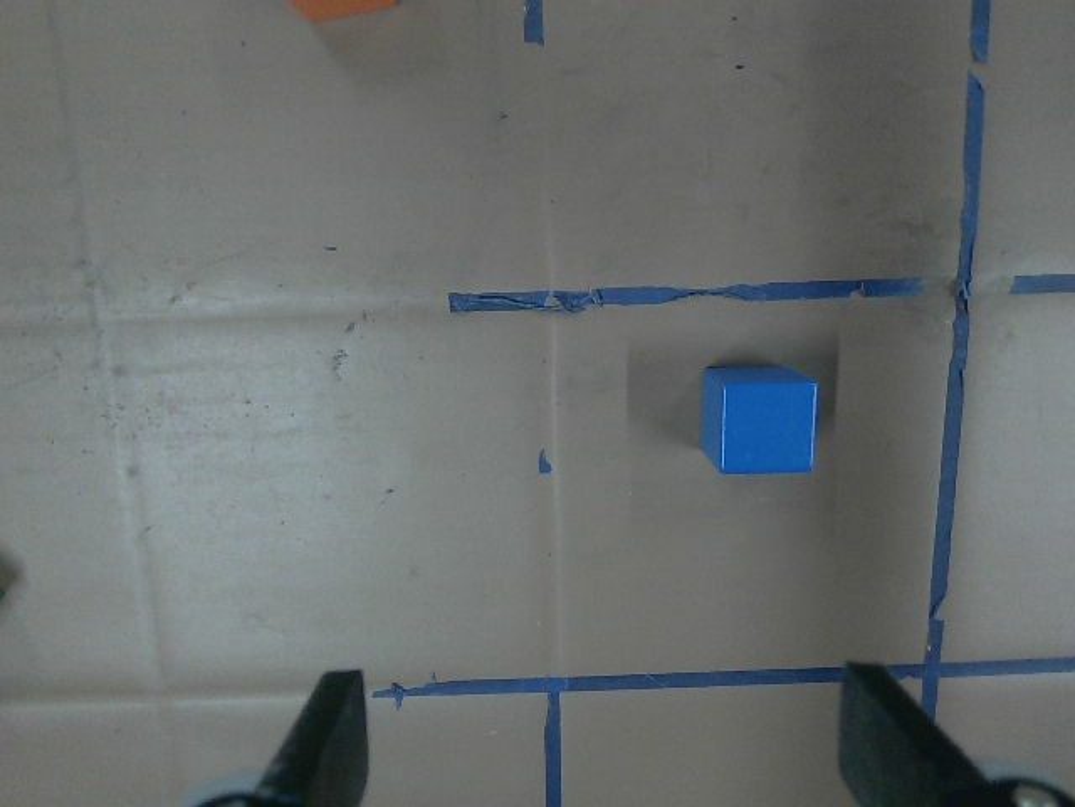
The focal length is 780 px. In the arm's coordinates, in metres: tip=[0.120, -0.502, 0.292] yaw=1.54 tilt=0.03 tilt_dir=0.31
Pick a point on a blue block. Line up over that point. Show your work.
Blue block: at (760, 411)
Where the gripper would land: (557, 432)
Error right in the image ≈ 0.103 m
Error up in the image ≈ 0.017 m
Image right, in the arm's axes = (cos(yaw), sin(yaw)) = (cos(1.54), sin(1.54)) = (0.031, 1.000)
Image up, in the arm's axes = (-sin(yaw), cos(yaw)) = (-1.000, 0.031)
Move = error right · image right + error up · image up = 0.103 · (0.031, 1.000) + 0.017 · (-1.000, 0.031) = (-0.014, 0.104) m
New position = tip + move = (0.120, -0.502) + (-0.014, 0.104) = (0.106, -0.398) m
Length of the move = √((-0.014)² + 0.104²) = 0.105 m
Lined up before moving (within 0.02 m)? 0.105 ≥ 0.02, so no
